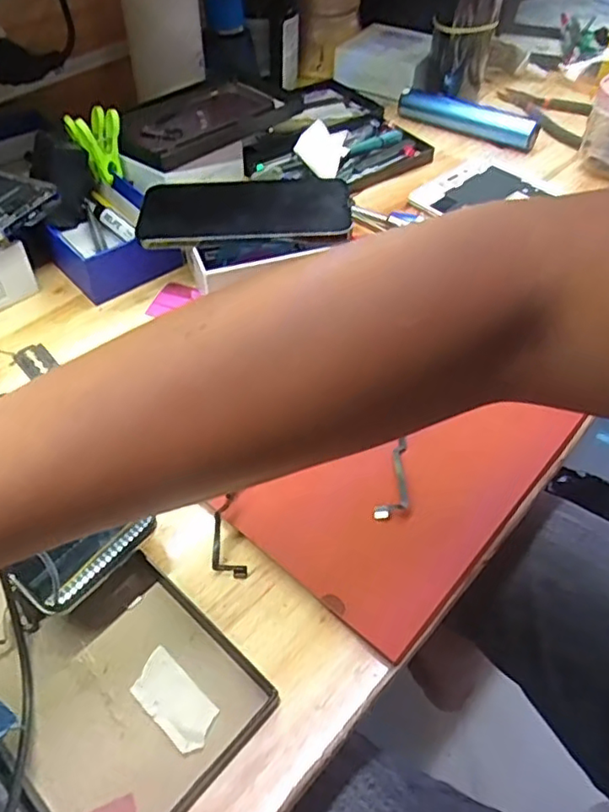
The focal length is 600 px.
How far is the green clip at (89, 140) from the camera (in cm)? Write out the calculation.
Edges: (101, 105), (101, 183)
Actual size ≈ 6.5 cm
Size in pixels = 183 - 105 = 78 px
Distance from the camera = focal length × actual size / size in pixels = 600 × 6.5 / 78 = 50.0 cm
